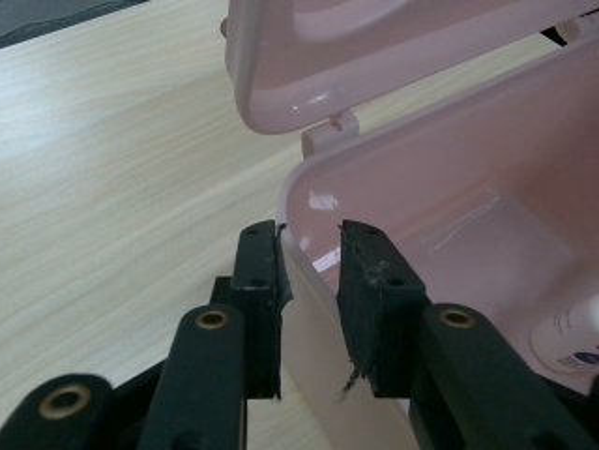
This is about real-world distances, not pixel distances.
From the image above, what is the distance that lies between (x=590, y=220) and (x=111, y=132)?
1.063ft

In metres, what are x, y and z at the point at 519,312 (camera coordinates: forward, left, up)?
(0.252, -0.133, -0.053)

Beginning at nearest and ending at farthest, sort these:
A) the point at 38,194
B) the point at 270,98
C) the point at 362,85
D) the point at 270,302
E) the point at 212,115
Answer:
the point at 270,302 → the point at 270,98 → the point at 362,85 → the point at 38,194 → the point at 212,115

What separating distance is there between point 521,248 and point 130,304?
0.818 ft

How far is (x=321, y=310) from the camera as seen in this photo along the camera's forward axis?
0.350 feet

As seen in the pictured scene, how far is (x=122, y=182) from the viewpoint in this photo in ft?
0.880

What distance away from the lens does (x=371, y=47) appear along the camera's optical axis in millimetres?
122

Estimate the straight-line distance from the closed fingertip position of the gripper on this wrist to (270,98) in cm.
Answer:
4.2

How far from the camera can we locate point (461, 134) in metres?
0.196

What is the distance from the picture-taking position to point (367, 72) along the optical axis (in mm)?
126

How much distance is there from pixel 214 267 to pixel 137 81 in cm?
17.4

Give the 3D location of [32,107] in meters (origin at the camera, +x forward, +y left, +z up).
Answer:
(0.290, 0.199, 0.087)

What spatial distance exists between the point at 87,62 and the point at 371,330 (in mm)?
341

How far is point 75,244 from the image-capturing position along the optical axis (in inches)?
9.52

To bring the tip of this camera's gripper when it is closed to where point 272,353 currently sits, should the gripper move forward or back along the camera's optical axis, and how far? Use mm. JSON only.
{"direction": "back", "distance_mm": 37}

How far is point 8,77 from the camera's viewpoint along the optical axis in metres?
0.302

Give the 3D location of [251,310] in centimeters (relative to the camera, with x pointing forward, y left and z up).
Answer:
(7.5, 0.9, -1.6)

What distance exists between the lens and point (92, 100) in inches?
11.85

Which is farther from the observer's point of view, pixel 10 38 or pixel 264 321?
pixel 10 38

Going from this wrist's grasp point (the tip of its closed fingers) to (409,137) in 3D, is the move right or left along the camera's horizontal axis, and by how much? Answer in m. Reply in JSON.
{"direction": "right", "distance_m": 0.041}

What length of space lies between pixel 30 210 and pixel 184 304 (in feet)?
0.391

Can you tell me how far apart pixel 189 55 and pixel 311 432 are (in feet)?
0.978

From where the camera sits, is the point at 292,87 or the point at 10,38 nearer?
the point at 292,87

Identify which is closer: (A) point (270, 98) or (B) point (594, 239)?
(A) point (270, 98)

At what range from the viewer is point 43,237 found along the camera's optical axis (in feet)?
0.791

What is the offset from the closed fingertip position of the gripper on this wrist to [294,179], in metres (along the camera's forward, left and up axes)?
(0.001, 0.005, 0.020)

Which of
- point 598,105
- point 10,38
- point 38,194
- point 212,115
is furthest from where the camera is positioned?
point 10,38
